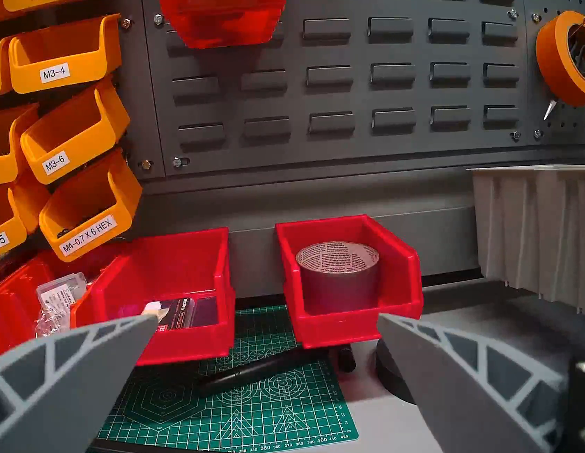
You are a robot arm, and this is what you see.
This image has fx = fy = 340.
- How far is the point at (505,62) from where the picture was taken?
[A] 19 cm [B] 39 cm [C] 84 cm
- B
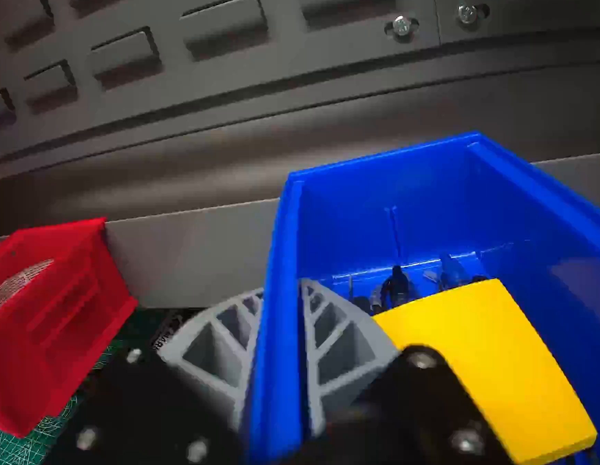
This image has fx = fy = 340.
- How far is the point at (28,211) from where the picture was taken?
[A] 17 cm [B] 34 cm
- B
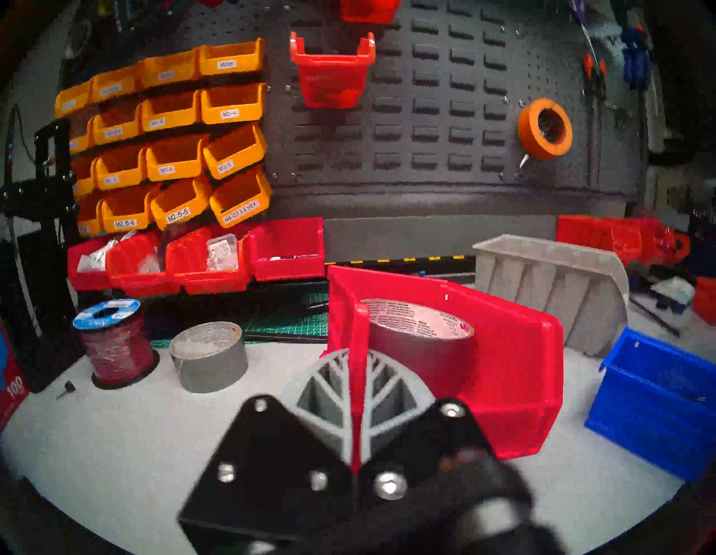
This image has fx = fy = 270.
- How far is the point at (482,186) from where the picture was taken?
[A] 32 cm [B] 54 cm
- B
